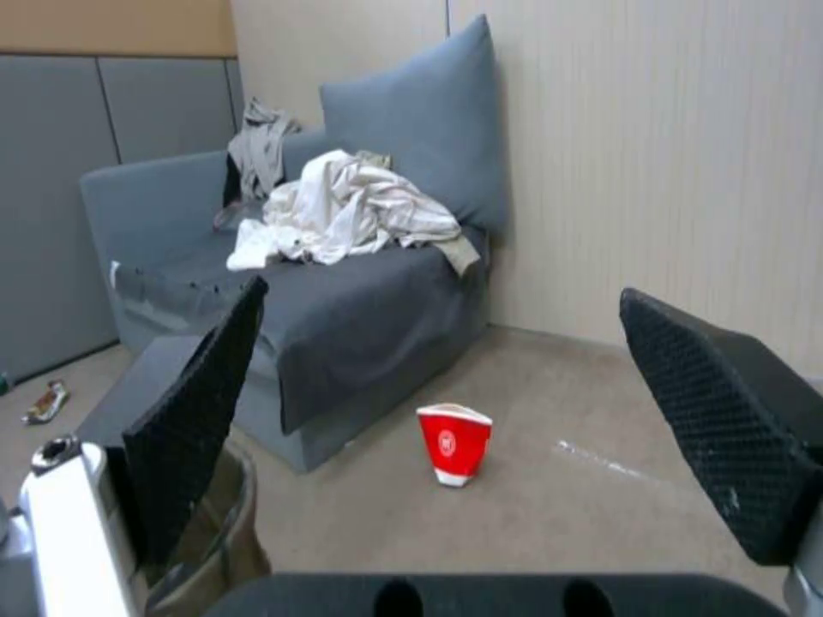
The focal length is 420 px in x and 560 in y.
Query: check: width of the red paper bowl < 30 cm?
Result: Yes.
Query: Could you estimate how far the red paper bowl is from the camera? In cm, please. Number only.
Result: 78.7
